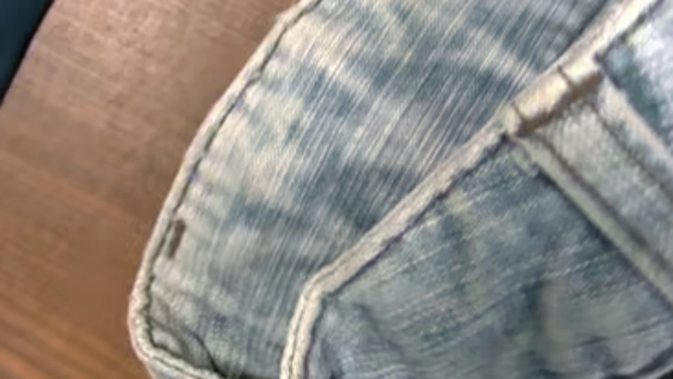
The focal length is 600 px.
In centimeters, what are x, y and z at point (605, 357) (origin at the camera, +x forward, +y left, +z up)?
(11.8, -5.2, -3.3)

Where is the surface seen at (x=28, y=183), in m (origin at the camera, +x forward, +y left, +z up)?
(0.139, 0.074, 0.002)

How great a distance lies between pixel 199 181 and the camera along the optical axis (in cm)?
13.1

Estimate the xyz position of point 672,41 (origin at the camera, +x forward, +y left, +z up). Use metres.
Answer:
(0.107, -0.058, 0.026)

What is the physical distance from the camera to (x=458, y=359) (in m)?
0.120

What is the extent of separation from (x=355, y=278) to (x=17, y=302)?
0.086 m

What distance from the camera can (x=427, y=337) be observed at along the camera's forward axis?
0.389 ft

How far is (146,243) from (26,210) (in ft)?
0.099

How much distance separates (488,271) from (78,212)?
95mm

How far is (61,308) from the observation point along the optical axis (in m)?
0.142

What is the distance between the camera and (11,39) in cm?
13.5

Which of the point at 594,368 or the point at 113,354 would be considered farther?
the point at 113,354

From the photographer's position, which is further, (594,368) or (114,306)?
(114,306)

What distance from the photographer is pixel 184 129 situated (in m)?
0.139

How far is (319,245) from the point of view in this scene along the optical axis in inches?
4.88

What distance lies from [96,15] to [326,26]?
5.5 centimetres

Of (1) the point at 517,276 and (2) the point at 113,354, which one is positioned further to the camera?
(2) the point at 113,354

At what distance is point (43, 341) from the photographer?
14.2cm

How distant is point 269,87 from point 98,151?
0.150ft

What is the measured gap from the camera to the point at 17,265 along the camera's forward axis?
141mm

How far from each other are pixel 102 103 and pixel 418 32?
74 millimetres
